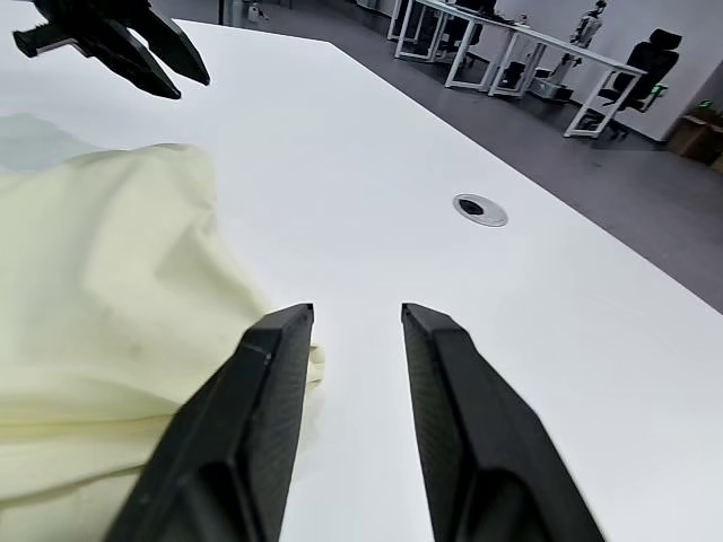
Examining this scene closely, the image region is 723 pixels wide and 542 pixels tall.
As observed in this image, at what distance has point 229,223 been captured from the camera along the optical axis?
10.76 inches

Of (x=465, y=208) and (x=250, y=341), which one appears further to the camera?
(x=465, y=208)

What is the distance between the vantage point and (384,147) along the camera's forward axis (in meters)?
0.452

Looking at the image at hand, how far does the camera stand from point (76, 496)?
12.8cm

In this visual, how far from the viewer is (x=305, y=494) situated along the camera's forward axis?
0.153 meters

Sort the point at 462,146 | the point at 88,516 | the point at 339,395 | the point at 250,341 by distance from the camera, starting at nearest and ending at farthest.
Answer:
1. the point at 250,341
2. the point at 88,516
3. the point at 339,395
4. the point at 462,146

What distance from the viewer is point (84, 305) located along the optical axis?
0.172 metres

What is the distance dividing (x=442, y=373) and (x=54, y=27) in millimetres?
343

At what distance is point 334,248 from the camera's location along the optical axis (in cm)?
28.3

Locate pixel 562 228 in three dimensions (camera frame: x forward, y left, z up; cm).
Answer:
(38.1, -22.3, 7.1)

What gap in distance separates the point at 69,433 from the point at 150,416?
0.030 metres

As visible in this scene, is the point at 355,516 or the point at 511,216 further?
the point at 511,216

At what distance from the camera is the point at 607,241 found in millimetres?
385

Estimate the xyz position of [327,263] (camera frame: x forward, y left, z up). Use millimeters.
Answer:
(267, 27, 23)

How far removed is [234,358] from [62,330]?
0.498 ft

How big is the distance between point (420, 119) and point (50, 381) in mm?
569

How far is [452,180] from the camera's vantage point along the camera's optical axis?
16.57 inches

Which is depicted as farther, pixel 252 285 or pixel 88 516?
pixel 252 285

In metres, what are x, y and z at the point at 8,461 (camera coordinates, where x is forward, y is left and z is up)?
(0.127, 0.135, -0.064)

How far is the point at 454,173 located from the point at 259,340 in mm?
422

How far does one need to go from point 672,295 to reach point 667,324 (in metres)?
0.053

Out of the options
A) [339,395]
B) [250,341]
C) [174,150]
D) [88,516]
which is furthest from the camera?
[174,150]

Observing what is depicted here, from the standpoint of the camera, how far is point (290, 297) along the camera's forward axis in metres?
0.229
